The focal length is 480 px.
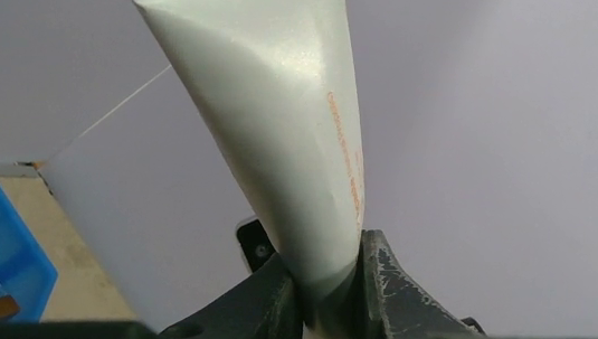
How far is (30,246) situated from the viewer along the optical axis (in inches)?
20.23

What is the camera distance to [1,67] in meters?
0.61

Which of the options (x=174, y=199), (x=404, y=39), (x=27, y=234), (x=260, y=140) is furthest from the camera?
(x=174, y=199)

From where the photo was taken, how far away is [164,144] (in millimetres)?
855

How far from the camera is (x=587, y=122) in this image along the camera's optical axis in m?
0.71

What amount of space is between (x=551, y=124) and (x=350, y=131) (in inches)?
29.37

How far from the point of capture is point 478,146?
2.442 ft

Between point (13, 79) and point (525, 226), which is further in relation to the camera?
point (525, 226)

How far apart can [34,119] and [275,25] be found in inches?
30.60

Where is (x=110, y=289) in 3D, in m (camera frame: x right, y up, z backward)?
(-0.283, -0.182, -0.780)

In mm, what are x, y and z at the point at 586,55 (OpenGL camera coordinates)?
(466, 185, -716)

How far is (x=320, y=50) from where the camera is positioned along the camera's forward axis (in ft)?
0.26

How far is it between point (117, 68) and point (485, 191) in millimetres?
603

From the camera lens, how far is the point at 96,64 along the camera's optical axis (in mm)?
727

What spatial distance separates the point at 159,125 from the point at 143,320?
0.33 meters

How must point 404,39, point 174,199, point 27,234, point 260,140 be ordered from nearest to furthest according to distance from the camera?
point 260,140, point 27,234, point 404,39, point 174,199

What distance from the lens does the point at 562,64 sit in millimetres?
723

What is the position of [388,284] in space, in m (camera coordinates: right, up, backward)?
(0.019, -0.024, -0.098)

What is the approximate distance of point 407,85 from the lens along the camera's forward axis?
771mm

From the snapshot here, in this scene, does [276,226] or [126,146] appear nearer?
[276,226]

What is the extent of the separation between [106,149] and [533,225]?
0.73 m

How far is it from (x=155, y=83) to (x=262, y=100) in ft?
2.74
